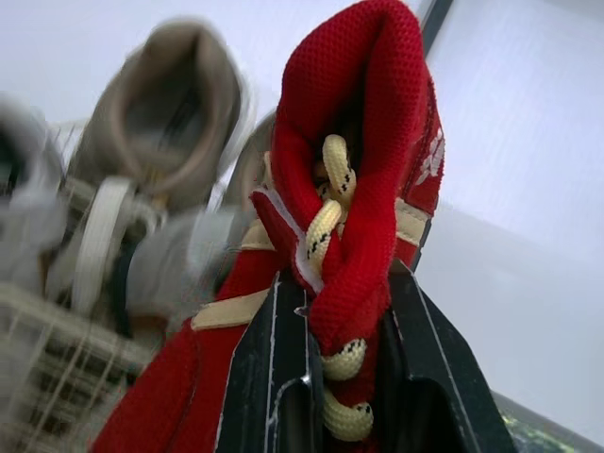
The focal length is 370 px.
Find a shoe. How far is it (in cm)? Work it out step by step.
Position in the image: (171, 125)
Endpoints: (138, 184), (218, 37)
Apparent span = sqrt((218 - 138)^2 + (184 - 37)^2) = 167 px
Actual span ≈ 9.6 cm
Depth = focal length * actual span / apparent span = 370 * 9.6 / 167 = 21.3 cm
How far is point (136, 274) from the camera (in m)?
0.161
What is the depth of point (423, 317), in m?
0.065
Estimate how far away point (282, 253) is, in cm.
8.7
